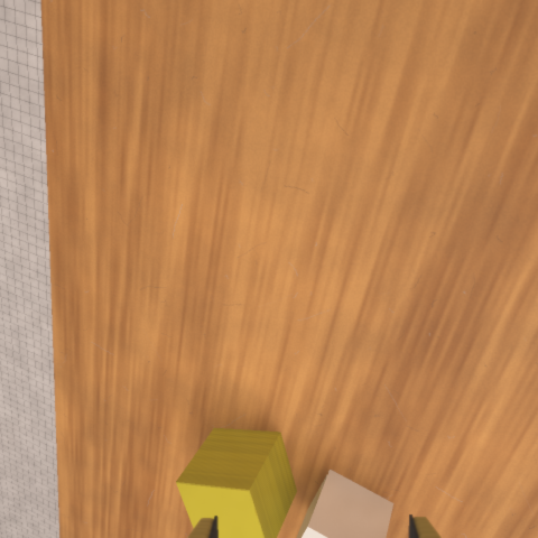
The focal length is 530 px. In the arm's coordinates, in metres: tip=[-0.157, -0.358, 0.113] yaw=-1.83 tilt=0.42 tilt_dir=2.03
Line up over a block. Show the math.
Block: pixel (345, 511)
Where the gripper would land: (411, 267)
Gap right in the picture ~ -0.021 m
Gap up in the picture ~ -0.131 m
Picture right, in the arm's axes = (cos(yaw), sin(yaw)) = (cos(-1.83), sin(-1.83)) = (-0.256, -0.967)
Picture up, in the arm's axes = (-sin(yaw), cos(yaw)) = (0.967, -0.256)
Move = gap right * picture right + gap up * picture up = -0.021 * (-0.256, -0.967) + (-0.131) * (0.967, -0.256) = (-0.121, 0.054) m
Target = tip + move = (-0.157, -0.358) + (-0.121, 0.054) = (-0.278, -0.304) m
Distance to move = sqrt((-0.121)**2 + 0.054**2) = 0.133 m
Lined up before the move (within 0.02 m)? 0.133 >= 0.02, so no
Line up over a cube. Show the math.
Cube: pixel (240, 483)
Where the gripper would land: (411, 267)
Gap right in the picture ~ -0.070 m
Gap up in the picture ~ -0.107 m
Picture right, in the arm's axes = (cos(yaw), sin(yaw)) = (cos(-1.83), sin(-1.83)) = (-0.256, -0.967)
Picture up, in the arm's axes = (-sin(yaw), cos(yaw)) = (0.967, -0.256)
Move = gap right * picture right + gap up * picture up = -0.070 * (-0.256, -0.967) + (-0.107) * (0.967, -0.256) = (-0.086, 0.095) m
Target = tip + move = (-0.157, -0.358) + (-0.086, 0.095) = (-0.243, -0.263) m
Distance to move = sqrt((-0.086)**2 + 0.095**2) = 0.128 m
Lined up before the move (within 0.02 m)? 0.128 >= 0.02, so no
